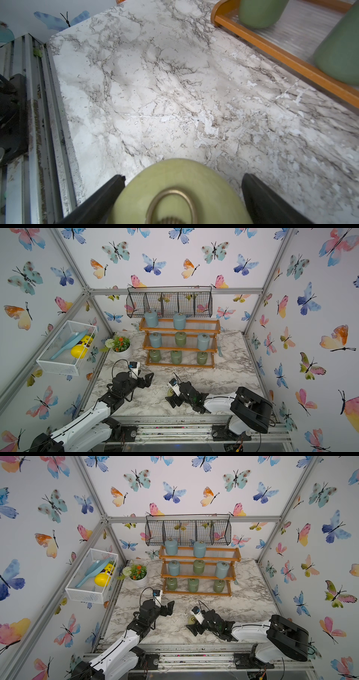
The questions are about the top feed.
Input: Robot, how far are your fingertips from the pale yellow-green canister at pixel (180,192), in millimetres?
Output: 37
